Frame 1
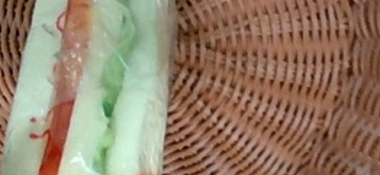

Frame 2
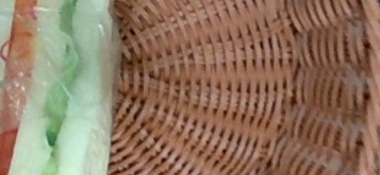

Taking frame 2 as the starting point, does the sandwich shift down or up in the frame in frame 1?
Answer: up
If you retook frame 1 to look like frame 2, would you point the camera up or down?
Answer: up
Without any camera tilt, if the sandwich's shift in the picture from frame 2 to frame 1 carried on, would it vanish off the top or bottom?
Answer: top
